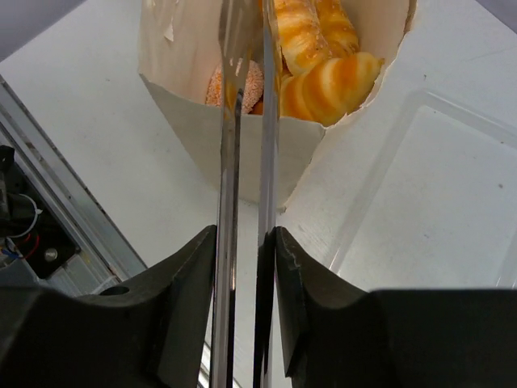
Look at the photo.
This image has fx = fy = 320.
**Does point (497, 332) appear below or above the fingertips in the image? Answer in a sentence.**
Point (497, 332) appears below the fingertips in the image.

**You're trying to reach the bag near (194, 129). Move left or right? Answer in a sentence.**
The lateral correction needed for the bag near (194, 129) is to the left.

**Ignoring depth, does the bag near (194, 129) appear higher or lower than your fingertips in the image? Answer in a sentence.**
The bag near (194, 129) is higher in the image.

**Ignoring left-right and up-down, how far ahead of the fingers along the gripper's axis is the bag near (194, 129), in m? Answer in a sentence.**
The along-axis distance from the fingertips to the bag near (194, 129) works out to 0.120m.

